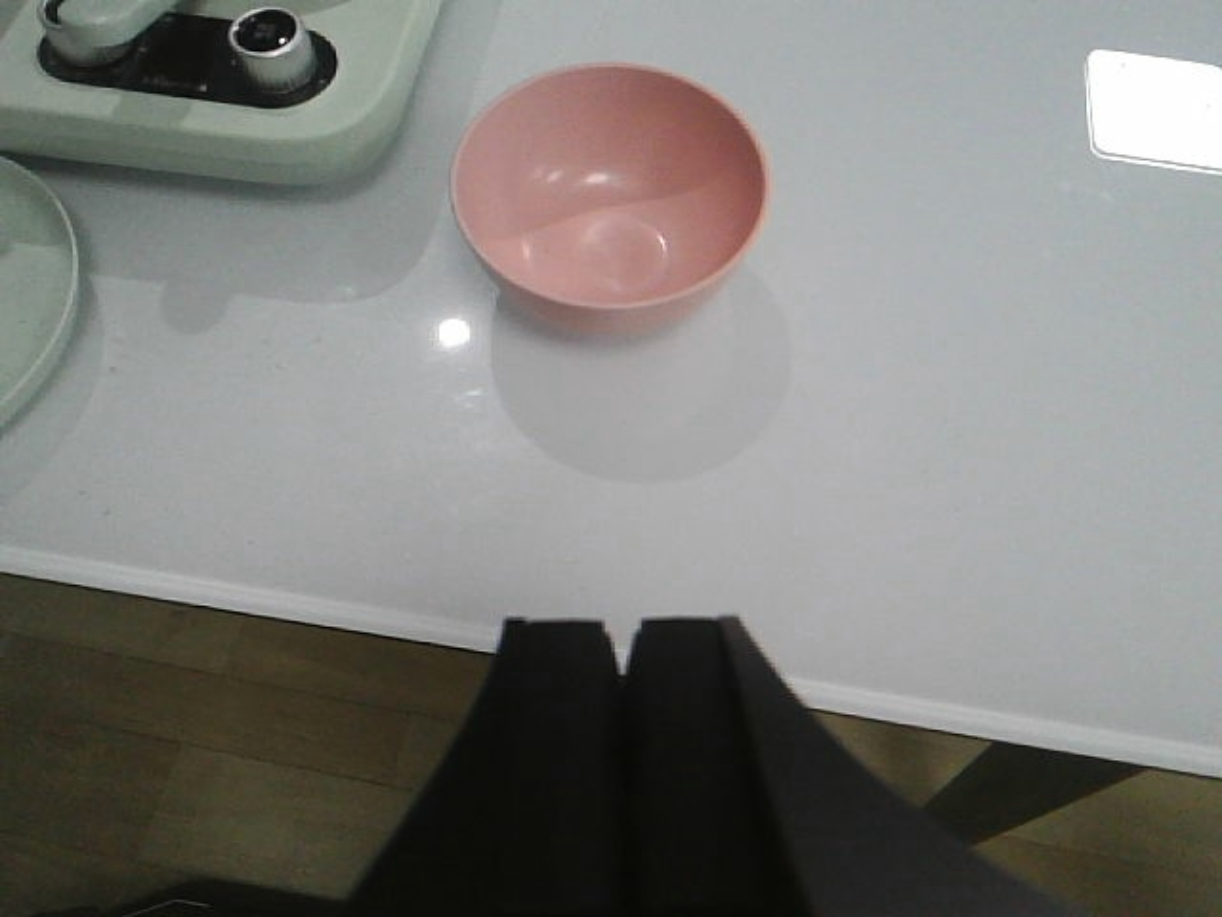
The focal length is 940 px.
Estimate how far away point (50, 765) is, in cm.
108.5
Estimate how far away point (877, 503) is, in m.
0.396
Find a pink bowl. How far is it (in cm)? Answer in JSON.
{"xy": [606, 180], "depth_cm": 45.1}
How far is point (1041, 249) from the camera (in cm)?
45.5
